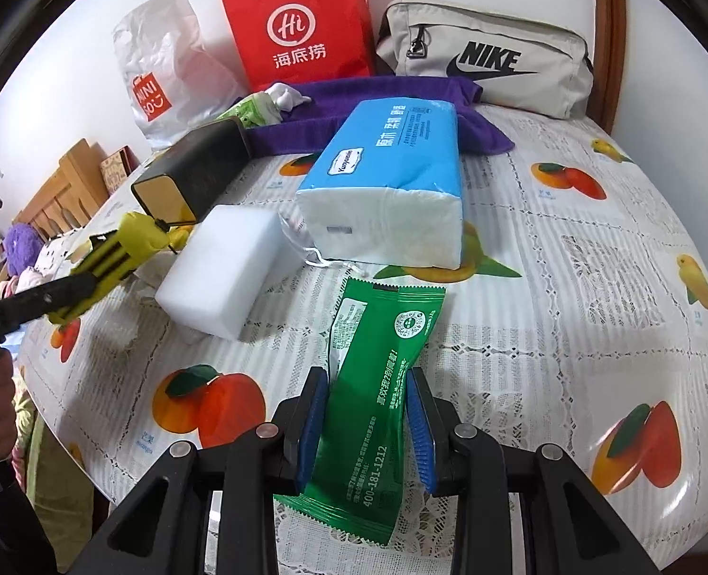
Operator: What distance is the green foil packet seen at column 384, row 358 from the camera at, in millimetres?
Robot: 125
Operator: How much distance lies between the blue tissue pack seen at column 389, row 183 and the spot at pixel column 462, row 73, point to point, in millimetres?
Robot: 359
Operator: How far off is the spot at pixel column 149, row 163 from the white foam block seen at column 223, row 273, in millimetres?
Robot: 510
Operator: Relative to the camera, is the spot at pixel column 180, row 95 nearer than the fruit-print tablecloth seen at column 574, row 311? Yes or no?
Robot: no
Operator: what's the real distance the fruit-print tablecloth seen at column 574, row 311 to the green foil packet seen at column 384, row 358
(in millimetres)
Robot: 116
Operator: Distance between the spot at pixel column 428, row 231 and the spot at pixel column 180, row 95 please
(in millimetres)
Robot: 523
